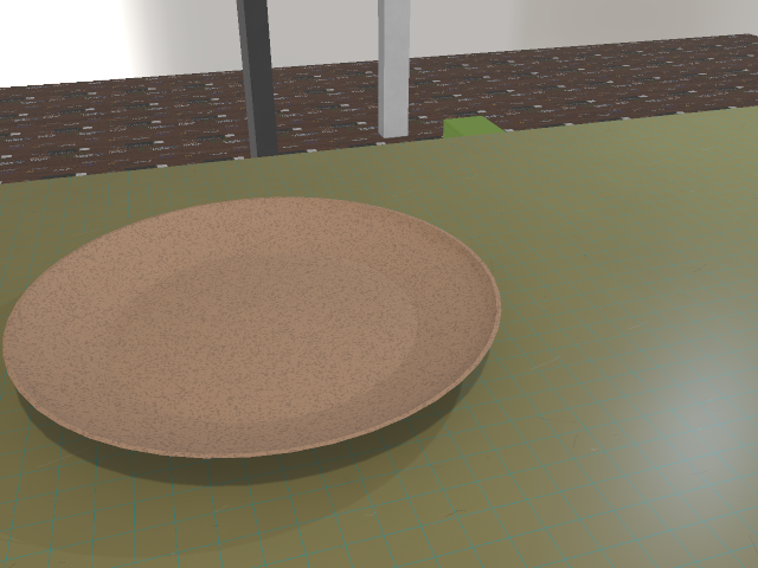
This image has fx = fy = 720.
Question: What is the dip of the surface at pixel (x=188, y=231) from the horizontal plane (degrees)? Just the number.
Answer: 25

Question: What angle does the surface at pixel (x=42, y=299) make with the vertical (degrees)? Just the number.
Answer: 59

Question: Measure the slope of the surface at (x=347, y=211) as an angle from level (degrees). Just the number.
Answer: 34

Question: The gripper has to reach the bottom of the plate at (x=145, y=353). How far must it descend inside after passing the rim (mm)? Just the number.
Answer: 17

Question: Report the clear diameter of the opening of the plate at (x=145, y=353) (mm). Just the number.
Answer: 215

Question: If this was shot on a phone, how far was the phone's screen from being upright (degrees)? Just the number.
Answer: 30

